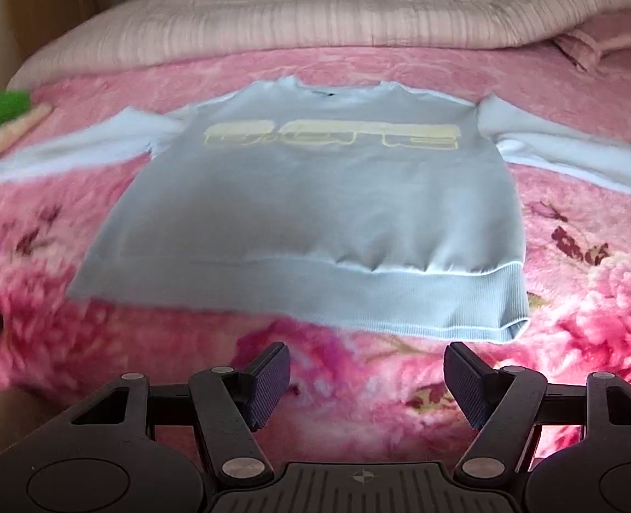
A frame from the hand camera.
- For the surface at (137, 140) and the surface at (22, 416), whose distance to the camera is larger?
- the surface at (137, 140)
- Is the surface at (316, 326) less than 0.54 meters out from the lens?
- yes
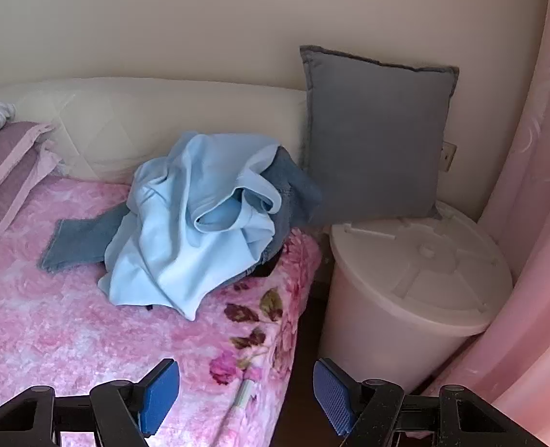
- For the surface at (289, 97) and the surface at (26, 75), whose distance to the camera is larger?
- the surface at (26, 75)
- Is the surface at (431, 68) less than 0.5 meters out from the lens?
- no
